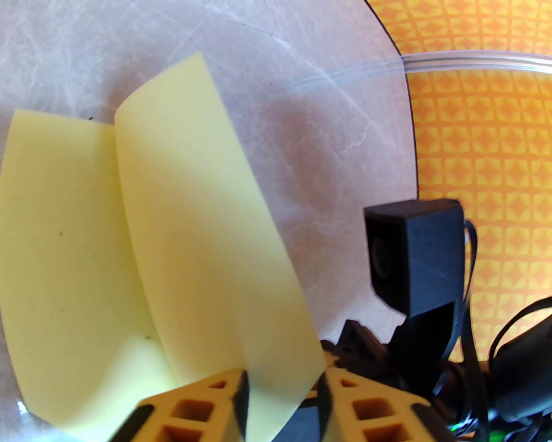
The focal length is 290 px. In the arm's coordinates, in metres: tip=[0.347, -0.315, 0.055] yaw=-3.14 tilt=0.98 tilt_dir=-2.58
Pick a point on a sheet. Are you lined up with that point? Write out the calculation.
Sheet: at (194, 225)
Going straight down, the gripper lands at: (183, 335)
Error right in the image ≈ -0.017 m, ignoring height (the point only appears right of the landing spot because of the viewpoint)
Error up in the image ≈ 0.048 m
Image right, in the arm's axes = (cos(yaw), sin(yaw)) = (cos(-3.14), sin(-3.14)) = (-1.000, -0.002)
Image up, in the arm's axes = (-sin(yaw), cos(yaw)) = (0.002, -1.000)
Move = error right × image right + error up × image up = -0.017 × (-1.000, -0.002) + 0.048 × (0.002, -1.000) = (0.017, -0.048) m
Goal = tip + move = (0.347, -0.315) + (0.017, -0.048) = (0.364, -0.363) m
Length of the move = √(0.017² + (-0.048)²) = 0.051 m
Lined up (within 0.02 m)? 0.051 ≥ 0.02, so no
